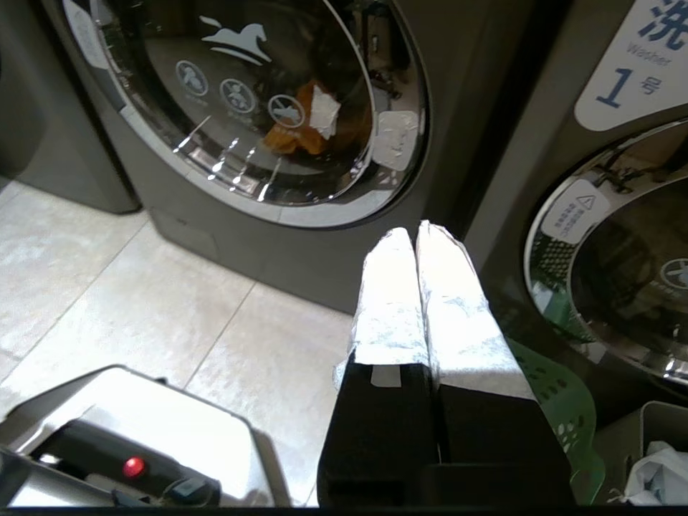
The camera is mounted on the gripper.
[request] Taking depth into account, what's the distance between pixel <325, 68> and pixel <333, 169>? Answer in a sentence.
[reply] It's about 16.8 cm.
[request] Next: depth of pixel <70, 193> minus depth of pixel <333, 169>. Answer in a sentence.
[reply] Pixel <70, 193> sits 49.4 cm further back.
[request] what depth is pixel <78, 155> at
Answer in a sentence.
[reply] It's roughly 105.3 cm from the lens.
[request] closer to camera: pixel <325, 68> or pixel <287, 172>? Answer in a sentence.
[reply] Pixel <325, 68> is closest.
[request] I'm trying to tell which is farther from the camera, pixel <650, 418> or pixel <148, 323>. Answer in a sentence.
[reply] I'd go with pixel <148, 323>.
